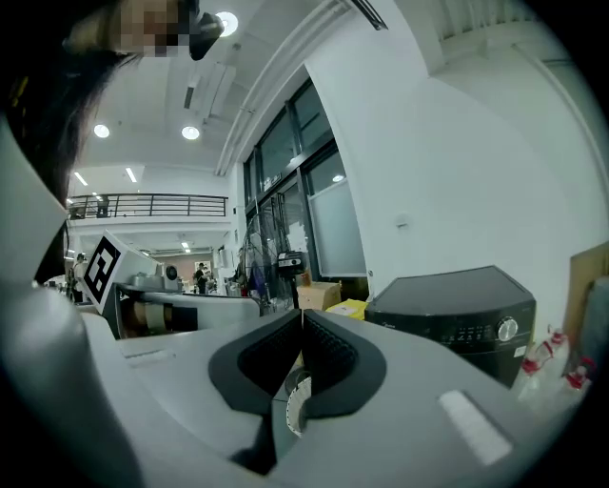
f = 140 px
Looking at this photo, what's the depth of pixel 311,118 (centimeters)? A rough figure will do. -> 218
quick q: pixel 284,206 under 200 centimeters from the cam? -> Nope
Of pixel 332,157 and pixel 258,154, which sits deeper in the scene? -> pixel 258,154
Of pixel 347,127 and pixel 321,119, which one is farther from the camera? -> pixel 321,119
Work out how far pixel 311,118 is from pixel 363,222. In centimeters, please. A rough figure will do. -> 233
